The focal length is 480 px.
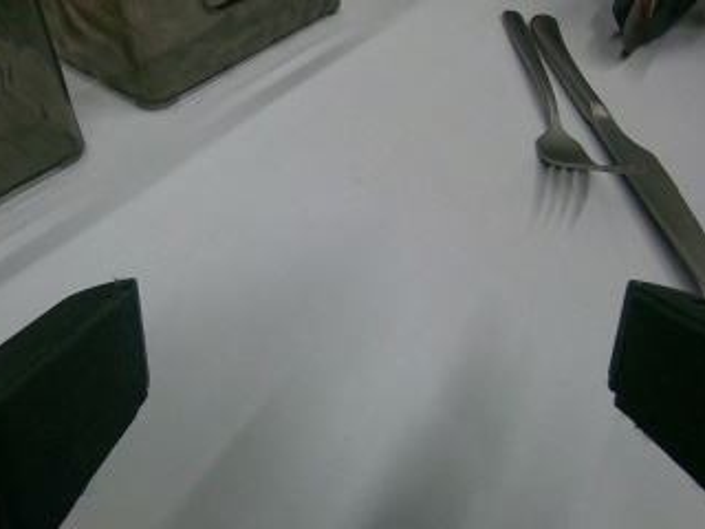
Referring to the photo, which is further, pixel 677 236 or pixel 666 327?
pixel 677 236

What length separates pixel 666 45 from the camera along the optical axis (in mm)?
308

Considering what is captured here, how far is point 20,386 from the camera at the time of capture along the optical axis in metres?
0.06

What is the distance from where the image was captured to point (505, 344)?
14.9cm

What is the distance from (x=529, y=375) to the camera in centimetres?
14.4

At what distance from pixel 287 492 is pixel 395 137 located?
0.15 m

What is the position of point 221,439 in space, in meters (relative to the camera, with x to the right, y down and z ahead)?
(-0.033, 0.045, 0.120)

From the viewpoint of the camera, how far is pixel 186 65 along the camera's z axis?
0.658 feet

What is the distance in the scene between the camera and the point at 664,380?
7.6cm

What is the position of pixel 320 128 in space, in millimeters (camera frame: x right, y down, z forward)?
(-14, -59, 207)

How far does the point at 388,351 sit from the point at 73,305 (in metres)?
0.09

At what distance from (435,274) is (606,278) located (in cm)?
6.3

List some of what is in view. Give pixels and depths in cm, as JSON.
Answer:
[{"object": "fork", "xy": [560, 146], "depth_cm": 21.8}]

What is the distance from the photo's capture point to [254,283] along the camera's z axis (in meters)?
0.15

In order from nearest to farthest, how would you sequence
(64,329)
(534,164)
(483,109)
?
1. (64,329)
2. (534,164)
3. (483,109)

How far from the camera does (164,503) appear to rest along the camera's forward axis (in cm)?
10.9

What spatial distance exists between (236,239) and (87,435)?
9.9cm

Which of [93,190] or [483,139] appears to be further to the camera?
[483,139]
